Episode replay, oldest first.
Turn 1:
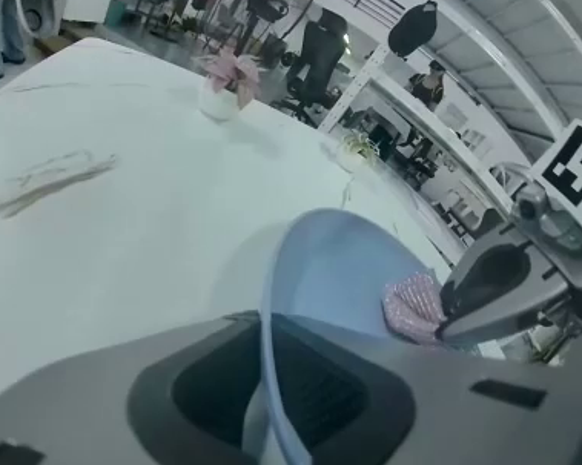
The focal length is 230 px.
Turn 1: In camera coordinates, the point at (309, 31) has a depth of 1.588m.
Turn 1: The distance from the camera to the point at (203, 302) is 0.117m.
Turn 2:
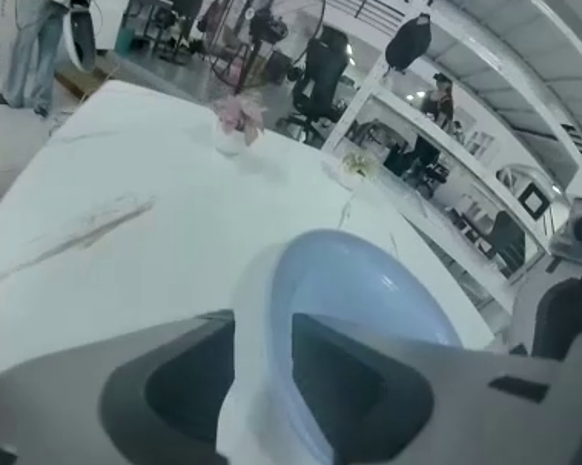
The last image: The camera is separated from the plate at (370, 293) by 0.276m.
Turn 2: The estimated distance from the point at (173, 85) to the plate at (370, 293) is 2.558m.
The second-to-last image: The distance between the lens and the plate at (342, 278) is 0.200m.
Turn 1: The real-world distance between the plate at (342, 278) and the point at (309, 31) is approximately 2.260m.
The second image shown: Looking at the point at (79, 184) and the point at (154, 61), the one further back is the point at (154, 61).
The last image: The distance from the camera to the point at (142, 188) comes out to 0.197m.
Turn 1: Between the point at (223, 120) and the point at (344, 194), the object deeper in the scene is the point at (344, 194).
